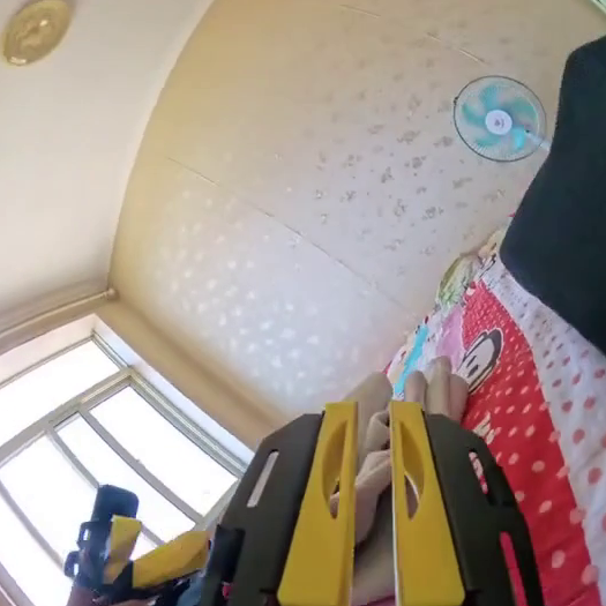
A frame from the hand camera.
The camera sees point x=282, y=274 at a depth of 2.08 m.
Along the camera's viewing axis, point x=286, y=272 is 2.07 m out.
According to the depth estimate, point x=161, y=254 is 2.56 m from the camera.
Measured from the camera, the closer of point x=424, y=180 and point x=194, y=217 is point x=424, y=180.
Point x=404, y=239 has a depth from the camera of 1.69 m.
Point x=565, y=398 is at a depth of 0.15 m.
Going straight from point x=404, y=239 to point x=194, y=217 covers 1.48 m.
